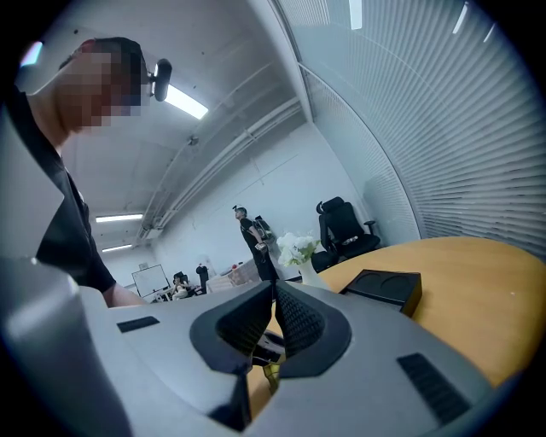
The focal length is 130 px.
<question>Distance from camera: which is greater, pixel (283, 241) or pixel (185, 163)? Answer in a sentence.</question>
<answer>Of the pair pixel (283, 241) and pixel (185, 163), the one farther out is pixel (185, 163).</answer>
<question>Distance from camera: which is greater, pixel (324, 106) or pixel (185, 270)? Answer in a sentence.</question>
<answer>Of the pair pixel (324, 106) and pixel (185, 270), the one farther out is pixel (185, 270).</answer>
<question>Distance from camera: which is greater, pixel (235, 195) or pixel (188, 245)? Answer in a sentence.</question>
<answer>Of the pair pixel (235, 195) and pixel (188, 245), the one farther out is pixel (188, 245).</answer>
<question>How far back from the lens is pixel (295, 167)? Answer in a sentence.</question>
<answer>The distance from the camera to pixel (295, 167) is 2.24m.</answer>
